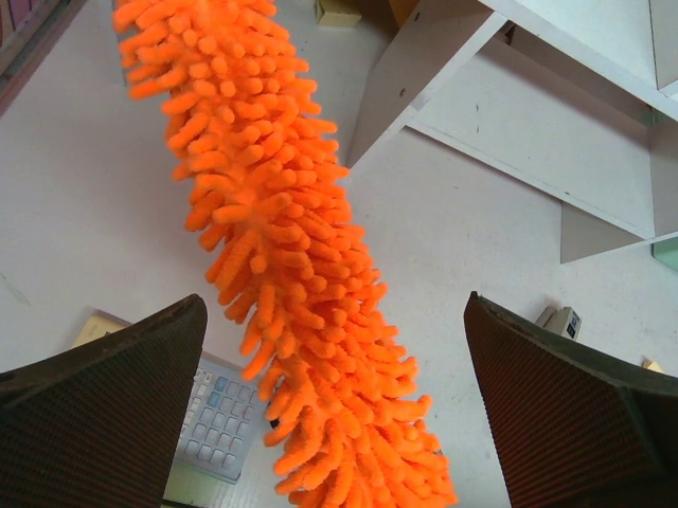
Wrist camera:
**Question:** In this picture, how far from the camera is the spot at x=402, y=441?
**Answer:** 206 millimetres.

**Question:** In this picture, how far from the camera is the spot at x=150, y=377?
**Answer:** 106 millimetres.

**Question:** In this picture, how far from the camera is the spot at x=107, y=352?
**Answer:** 91 millimetres.

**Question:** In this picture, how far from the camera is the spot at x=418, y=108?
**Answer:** 342 millimetres.

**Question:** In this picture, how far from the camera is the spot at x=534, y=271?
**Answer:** 532 millimetres.

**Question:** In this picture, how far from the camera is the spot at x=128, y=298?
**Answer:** 351 millimetres.

